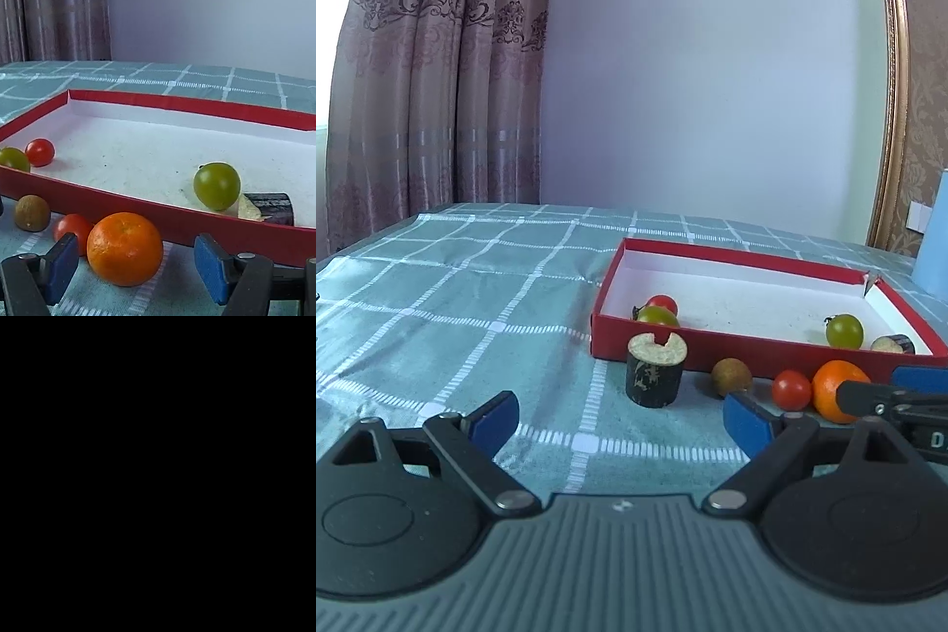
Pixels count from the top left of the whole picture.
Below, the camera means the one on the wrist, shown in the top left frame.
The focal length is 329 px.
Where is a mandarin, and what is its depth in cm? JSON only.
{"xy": [124, 248], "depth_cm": 17.0}
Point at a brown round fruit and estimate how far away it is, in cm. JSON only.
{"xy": [32, 212], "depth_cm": 21.5}
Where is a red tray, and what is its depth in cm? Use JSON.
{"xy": [228, 233], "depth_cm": 18.4}
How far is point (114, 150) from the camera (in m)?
0.324
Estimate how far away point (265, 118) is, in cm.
33.2
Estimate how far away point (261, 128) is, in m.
0.335
